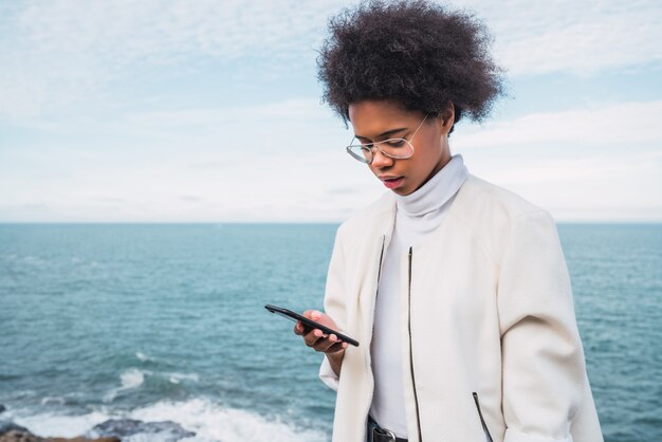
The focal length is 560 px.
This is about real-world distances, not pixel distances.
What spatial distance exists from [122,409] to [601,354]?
2424cm

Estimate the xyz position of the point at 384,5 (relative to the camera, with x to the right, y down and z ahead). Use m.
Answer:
(0.21, -0.83, 2.15)

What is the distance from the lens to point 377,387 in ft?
7.45

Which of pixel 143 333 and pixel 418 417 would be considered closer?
pixel 418 417

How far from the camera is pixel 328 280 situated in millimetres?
2572

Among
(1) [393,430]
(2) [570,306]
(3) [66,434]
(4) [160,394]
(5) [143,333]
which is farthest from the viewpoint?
(5) [143,333]

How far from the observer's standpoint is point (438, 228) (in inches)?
82.8

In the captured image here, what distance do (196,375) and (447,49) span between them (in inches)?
1006

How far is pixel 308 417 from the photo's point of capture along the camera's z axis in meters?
20.1

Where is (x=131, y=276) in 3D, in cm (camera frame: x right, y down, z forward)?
(-2310, 643, 6488)

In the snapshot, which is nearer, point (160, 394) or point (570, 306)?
point (570, 306)

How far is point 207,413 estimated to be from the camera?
63.4ft

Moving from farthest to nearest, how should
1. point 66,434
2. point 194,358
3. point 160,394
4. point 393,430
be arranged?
point 194,358, point 160,394, point 66,434, point 393,430

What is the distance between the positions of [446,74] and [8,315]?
45.7 meters

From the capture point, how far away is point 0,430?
16.5 m

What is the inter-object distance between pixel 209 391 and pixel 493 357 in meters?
22.2

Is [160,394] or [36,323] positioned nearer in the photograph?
[160,394]

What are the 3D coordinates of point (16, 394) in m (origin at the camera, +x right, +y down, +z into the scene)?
(-11.89, 6.58, 21.16)

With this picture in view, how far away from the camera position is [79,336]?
3362 cm

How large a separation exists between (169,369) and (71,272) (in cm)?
4766

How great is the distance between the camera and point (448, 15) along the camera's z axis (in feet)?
6.95

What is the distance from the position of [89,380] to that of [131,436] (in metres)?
8.35

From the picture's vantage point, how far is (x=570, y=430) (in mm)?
1928
